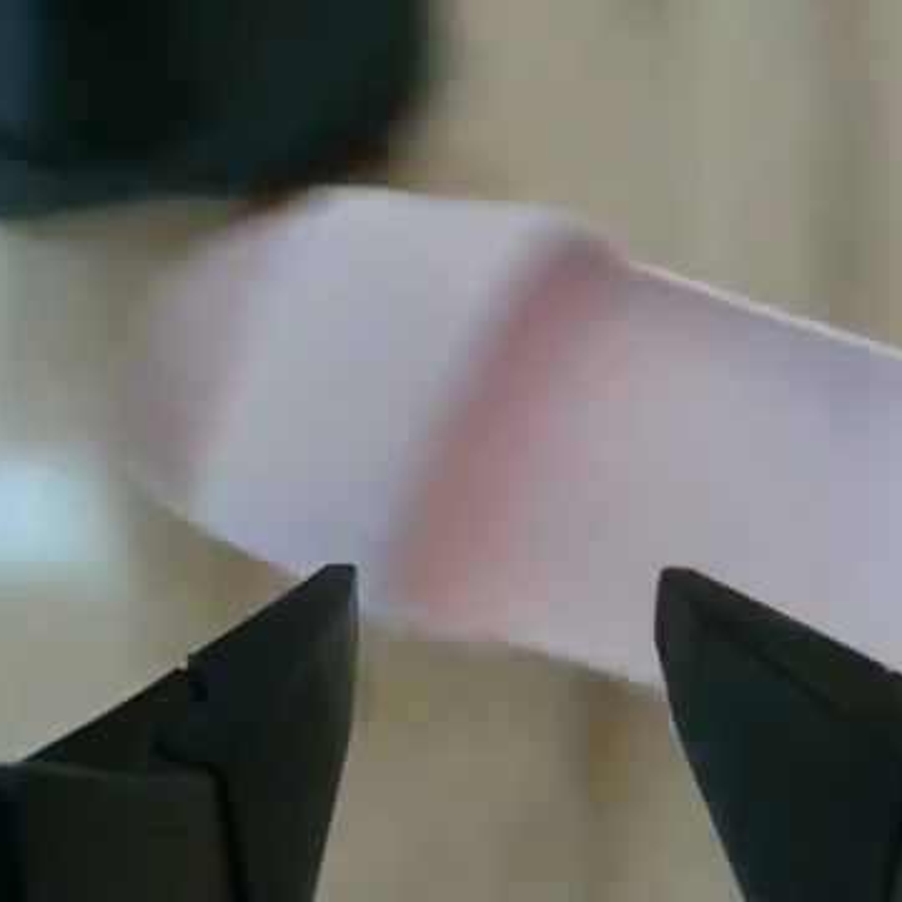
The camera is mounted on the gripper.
[request] With pixel x growing to the right, is the gripper's x-coordinate smaller or larger than the black slide at pixel column 46, row 103's in the camera image?
Options: smaller | larger
[reply] larger
[request] Which way does the black slide at pixel column 46, row 103 slide in the picture if it's pulled toward the pink slide at pixel column 459, row 404, left or right?
Options: left | right
[reply] right
[request] Counting pixel rows from the top of the image, which of the black slide at pixel column 46, row 103 or the pink slide at pixel column 459, row 404 has the higher row index?
Options: the black slide | the pink slide
[reply] the pink slide
[request] Using top-left origin pixel coordinates, which of the pink slide at pixel column 459, row 404 or the black slide at pixel column 46, row 103 has the minimum vertical coordinate?
Options: the black slide | the pink slide
[reply] the black slide
